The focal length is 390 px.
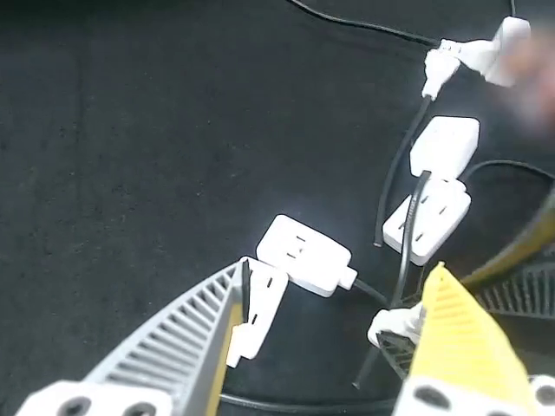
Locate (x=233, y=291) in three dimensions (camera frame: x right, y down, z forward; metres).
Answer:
(-0.012, 0.024, 0.113)

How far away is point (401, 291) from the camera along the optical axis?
0.227 metres

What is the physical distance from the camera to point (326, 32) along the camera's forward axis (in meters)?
0.318

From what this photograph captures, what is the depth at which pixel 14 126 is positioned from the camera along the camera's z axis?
27.4 cm

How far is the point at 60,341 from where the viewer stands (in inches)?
8.53

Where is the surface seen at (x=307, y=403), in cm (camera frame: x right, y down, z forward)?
(1.6, 10.2, 20.6)

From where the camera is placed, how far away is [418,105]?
0.288 metres

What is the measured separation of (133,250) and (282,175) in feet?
0.344

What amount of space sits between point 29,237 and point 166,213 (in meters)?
0.083

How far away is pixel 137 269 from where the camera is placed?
0.233 metres

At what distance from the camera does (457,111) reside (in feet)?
0.934

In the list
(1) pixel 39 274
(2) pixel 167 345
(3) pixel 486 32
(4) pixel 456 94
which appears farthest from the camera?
(3) pixel 486 32

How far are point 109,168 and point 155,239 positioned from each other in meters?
0.062

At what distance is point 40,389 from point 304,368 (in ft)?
0.461

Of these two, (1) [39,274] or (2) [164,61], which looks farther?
(2) [164,61]

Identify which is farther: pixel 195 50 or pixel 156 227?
pixel 195 50

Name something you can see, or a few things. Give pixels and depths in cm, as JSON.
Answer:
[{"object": "held plug", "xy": [395, 325], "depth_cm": 17.2}]

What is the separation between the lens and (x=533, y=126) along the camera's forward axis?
280mm
